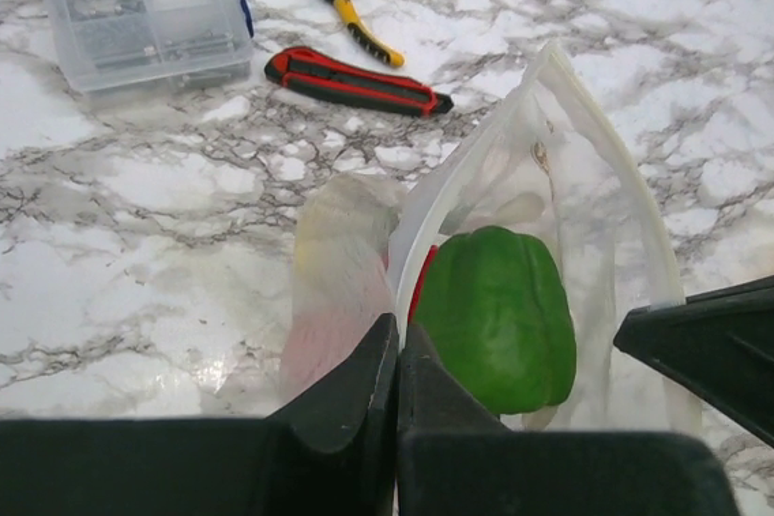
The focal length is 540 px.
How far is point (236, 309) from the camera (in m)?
0.397
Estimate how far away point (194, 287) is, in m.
0.395
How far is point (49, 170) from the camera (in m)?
0.395
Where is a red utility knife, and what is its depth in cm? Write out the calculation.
Pixel: (301, 70)
Opposite edges: (270, 60), (443, 112)
Size in the image = √((443 − 270)² + (112 − 60)²) = 181 px
True size ≈ 15.2 cm
Distance from the camera = focal length × true size / size in the image = 540 × 15.2 / 181 = 45.3 cm
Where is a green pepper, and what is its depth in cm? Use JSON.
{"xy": [492, 309], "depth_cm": 21.3}
